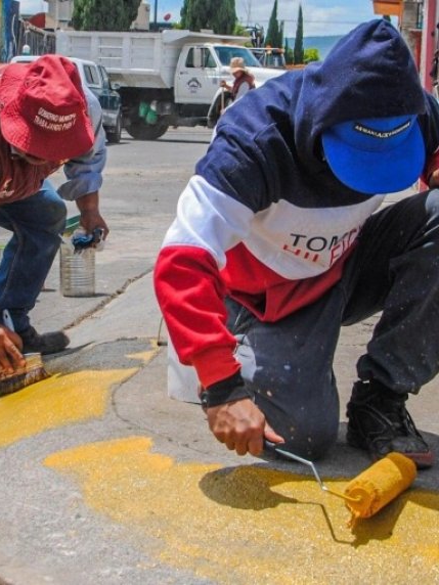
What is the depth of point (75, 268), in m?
6.445
